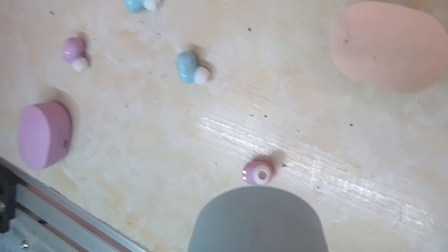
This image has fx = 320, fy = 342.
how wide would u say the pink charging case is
approximately 4.7 centimeters

